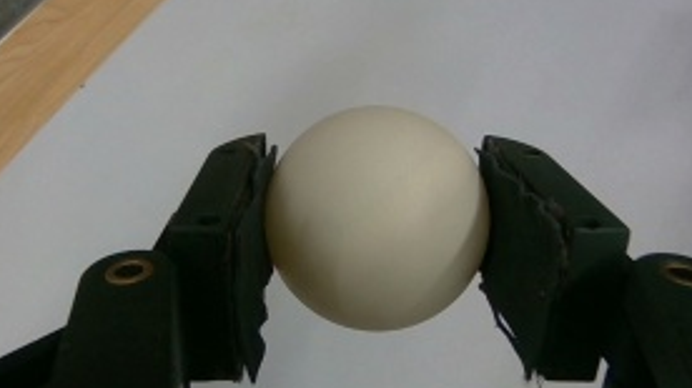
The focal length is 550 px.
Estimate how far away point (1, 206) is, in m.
0.323
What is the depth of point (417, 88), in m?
0.338
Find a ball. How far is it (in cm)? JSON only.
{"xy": [377, 206], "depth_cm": 8.7}
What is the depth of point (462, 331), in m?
0.278
